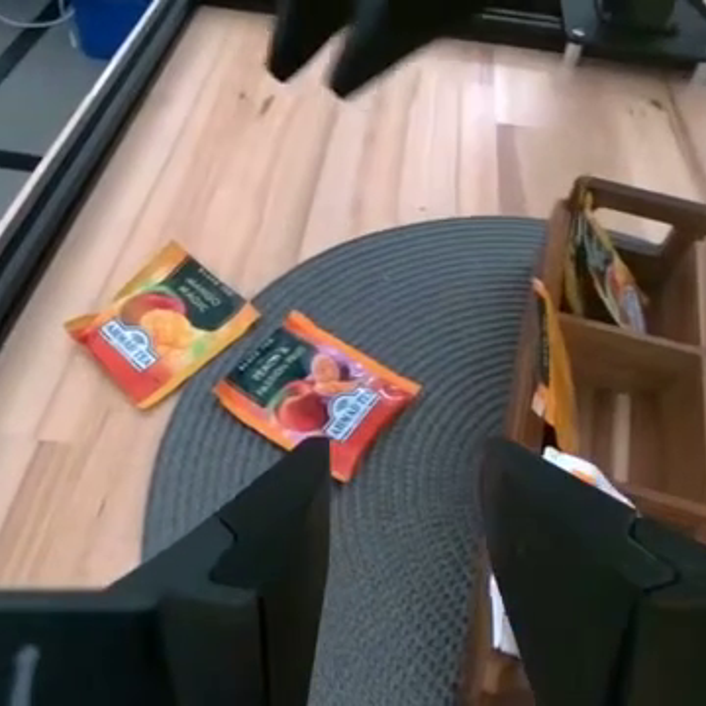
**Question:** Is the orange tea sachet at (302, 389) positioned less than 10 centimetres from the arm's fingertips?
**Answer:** No.

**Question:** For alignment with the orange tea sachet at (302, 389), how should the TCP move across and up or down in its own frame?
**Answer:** 3.3 centimetres to the left, 5.9 centimetres down.

